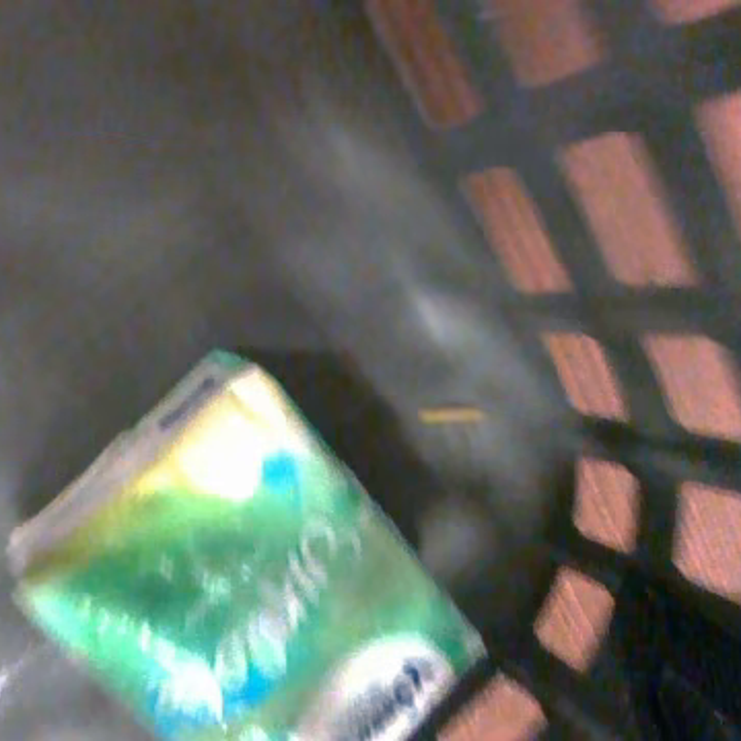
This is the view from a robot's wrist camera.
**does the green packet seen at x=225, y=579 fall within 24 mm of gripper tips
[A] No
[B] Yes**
B

